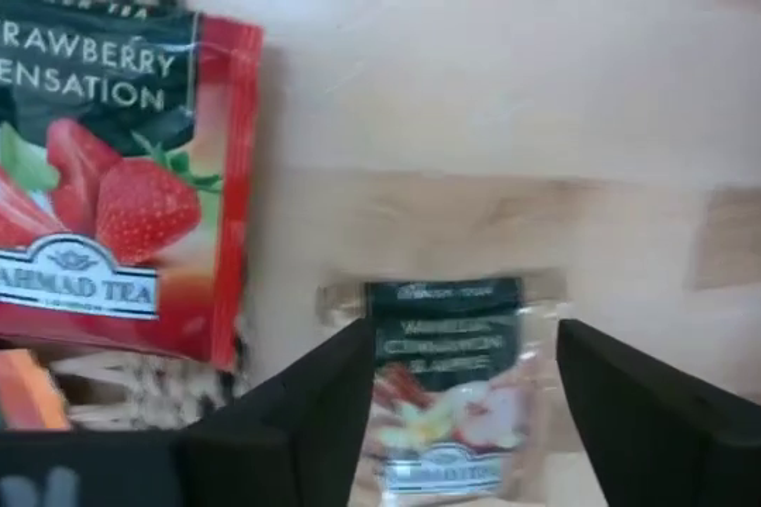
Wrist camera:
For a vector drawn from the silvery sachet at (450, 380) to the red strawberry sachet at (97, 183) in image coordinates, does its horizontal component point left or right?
left
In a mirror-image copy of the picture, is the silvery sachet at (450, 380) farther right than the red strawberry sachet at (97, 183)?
no
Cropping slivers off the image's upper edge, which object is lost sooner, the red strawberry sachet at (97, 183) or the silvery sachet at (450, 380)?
the red strawberry sachet
